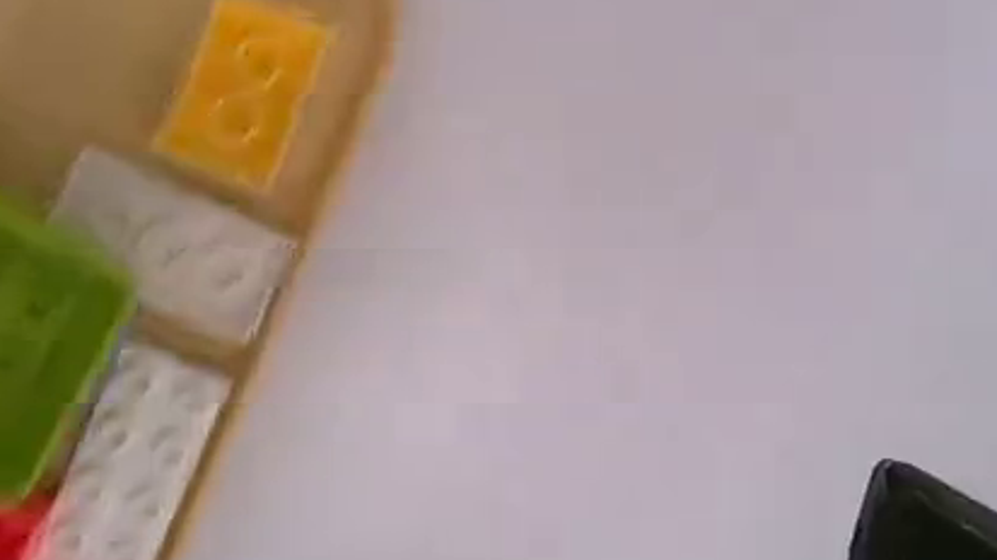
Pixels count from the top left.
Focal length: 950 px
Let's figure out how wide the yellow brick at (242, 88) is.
Approximately 0.032 m.
